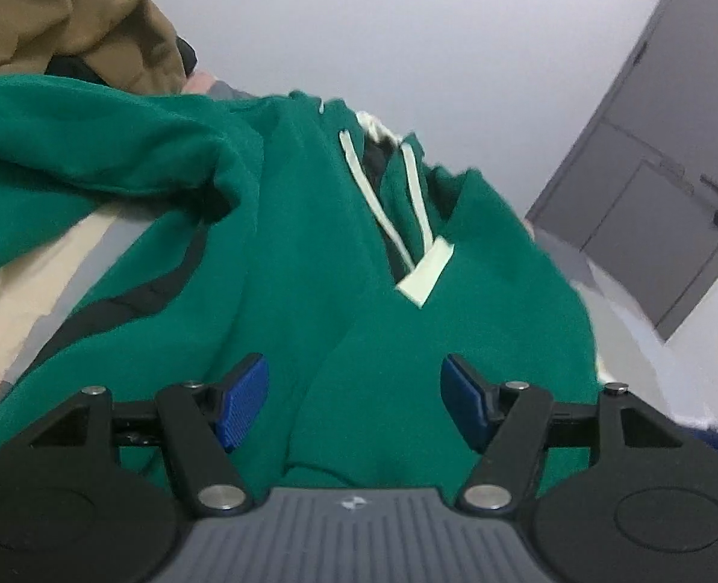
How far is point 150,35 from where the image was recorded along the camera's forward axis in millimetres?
442

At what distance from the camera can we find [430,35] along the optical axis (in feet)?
4.722

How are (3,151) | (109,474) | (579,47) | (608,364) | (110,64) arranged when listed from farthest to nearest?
(579,47), (608,364), (110,64), (3,151), (109,474)

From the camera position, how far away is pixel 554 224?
1.762m

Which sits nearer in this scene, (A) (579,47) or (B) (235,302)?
(B) (235,302)

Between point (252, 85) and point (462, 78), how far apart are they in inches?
31.36

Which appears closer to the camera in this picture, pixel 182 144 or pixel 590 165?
pixel 182 144

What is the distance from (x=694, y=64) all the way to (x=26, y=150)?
6.287 ft

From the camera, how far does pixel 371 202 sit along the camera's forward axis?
50.2 cm

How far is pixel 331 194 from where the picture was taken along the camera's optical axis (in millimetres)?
430

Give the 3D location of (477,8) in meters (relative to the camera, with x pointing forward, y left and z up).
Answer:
(1.380, -0.448, 1.040)

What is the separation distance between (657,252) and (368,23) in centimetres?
127.5

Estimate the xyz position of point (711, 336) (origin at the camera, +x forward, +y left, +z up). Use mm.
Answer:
(986, -1008, -150)

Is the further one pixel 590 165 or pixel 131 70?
pixel 590 165

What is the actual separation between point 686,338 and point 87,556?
1.440 metres

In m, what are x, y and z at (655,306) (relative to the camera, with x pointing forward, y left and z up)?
(1.206, -0.945, -0.066)

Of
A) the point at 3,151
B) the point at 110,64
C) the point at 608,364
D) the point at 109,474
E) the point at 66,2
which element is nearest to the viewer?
the point at 109,474

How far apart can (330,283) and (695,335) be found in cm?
124.4

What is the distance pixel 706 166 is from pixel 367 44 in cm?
126.8

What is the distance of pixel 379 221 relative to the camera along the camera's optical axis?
19.02 inches

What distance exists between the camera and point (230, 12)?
129.9cm

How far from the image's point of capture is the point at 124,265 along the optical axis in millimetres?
255

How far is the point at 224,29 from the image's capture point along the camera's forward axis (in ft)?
4.386
